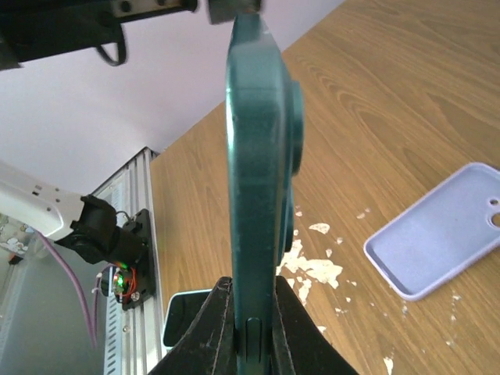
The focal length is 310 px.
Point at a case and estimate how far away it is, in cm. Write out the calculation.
Pixel: (433, 243)
Opposite edges: (421, 197), (471, 264)
Apparent size = √((471 - 421)² + (264 - 197)²) = 84 px
True size ≈ 7.9 cm
Depth = focal length × true size / apparent size = 310 × 7.9 / 84 = 29.2 cm
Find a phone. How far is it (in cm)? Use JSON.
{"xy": [254, 156], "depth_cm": 4.0}
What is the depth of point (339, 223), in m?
0.38
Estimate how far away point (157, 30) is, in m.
0.61
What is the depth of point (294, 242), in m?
0.40
